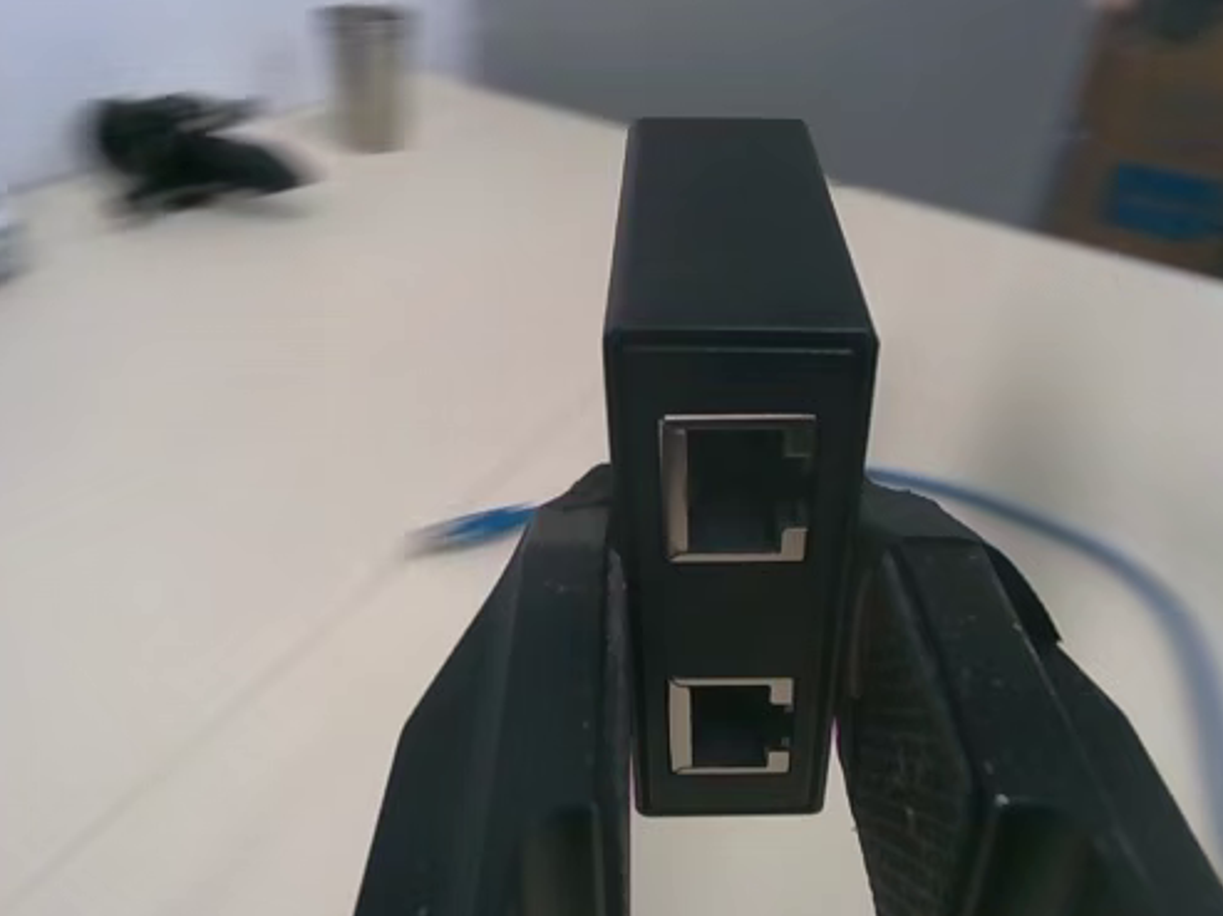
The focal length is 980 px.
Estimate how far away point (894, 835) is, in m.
0.071
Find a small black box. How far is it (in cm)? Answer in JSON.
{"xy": [738, 331], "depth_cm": 7.2}
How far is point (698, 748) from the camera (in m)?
0.091
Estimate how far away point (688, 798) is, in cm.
9.4
